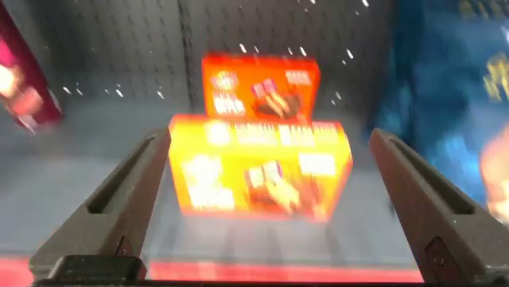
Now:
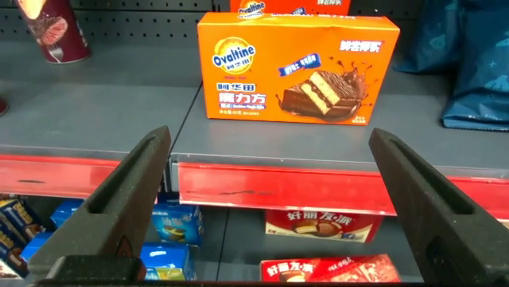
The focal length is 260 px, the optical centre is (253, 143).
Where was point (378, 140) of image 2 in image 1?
on the gripper
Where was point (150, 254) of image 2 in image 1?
out of view
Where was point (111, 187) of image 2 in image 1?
on the gripper
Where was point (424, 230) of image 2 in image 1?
on the gripper
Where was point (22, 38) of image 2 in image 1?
out of view
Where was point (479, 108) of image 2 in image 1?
hidden
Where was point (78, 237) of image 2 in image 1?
on the gripper
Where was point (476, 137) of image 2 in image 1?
hidden
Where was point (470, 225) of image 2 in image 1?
on the gripper
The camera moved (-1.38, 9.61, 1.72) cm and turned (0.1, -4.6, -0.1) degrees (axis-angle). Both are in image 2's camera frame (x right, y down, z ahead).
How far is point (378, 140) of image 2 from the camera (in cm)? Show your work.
Same point in image 1: it moves with the camera, so can't triangulate
Depth by eye ≈ 12.0 cm
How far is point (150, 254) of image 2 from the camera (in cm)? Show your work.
Same point in image 1: out of view, so can't triangulate
Depth by eye ≈ 54.4 cm
